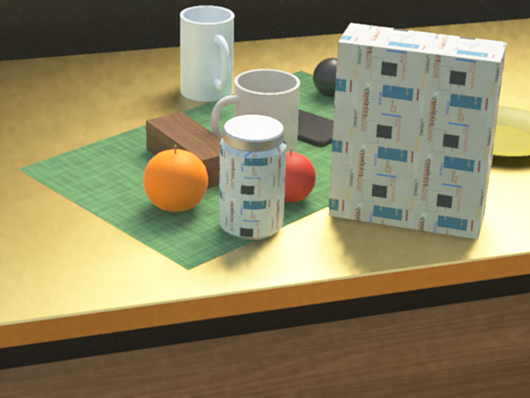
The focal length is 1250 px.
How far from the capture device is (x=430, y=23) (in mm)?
2135

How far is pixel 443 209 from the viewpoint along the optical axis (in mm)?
1387

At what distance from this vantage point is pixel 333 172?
4.606ft

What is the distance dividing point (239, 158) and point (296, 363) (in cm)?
98.2

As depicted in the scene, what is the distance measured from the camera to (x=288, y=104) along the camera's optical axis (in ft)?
5.005

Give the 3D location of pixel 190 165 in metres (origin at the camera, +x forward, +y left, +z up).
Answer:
(1.398, 0.084, 0.037)

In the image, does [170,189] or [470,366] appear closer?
[170,189]

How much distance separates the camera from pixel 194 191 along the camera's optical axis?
139.9cm

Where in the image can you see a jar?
[252,177]

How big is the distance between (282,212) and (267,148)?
9.2 cm

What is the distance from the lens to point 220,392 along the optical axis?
216.3cm

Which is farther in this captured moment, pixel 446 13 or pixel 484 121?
pixel 446 13

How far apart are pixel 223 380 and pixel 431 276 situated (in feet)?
3.001

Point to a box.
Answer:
(414, 128)

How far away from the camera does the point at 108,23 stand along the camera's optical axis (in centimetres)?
196.8

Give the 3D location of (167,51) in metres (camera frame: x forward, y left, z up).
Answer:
(1.871, 0.146, 0.220)

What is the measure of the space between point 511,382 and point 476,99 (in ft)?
3.330

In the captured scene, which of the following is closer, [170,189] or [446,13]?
[170,189]

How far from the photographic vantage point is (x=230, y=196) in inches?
53.35
